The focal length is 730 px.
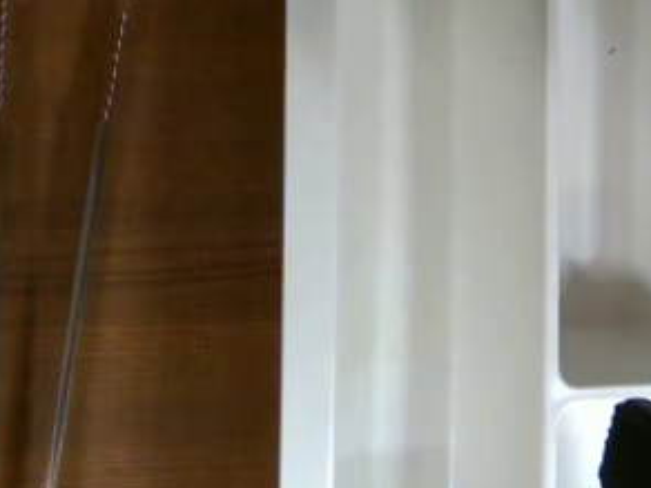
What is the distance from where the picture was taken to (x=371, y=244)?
282mm

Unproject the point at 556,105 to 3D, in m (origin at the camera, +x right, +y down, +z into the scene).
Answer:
(0.077, -0.047, 0.248)

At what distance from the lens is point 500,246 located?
270 mm

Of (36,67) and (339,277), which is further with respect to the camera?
(339,277)

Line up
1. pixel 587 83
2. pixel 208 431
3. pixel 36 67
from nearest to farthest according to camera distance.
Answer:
pixel 36 67 → pixel 208 431 → pixel 587 83

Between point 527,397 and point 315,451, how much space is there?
8.0 centimetres

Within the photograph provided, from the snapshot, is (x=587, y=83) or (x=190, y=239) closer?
(x=190, y=239)

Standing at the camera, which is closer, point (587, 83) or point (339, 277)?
point (339, 277)

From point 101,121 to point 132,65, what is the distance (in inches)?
0.92

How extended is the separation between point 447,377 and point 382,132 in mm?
99

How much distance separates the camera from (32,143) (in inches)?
9.71

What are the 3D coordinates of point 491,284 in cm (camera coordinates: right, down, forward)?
(6.0, 1.4, 27.4)

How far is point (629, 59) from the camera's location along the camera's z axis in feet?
1.00

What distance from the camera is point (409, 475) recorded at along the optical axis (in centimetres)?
29.1

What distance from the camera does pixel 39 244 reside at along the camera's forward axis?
0.818 feet

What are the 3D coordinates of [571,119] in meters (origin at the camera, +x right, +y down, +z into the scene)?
(0.100, -0.052, 0.302)

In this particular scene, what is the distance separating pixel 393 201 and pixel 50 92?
0.13 m

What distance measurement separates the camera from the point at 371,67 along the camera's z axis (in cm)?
27.8

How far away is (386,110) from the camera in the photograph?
28.0 centimetres

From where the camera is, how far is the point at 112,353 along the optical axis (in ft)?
0.85

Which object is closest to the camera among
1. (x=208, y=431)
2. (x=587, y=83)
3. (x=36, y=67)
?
(x=36, y=67)

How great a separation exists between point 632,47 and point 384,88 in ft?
0.36

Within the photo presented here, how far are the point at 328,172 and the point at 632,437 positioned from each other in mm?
143
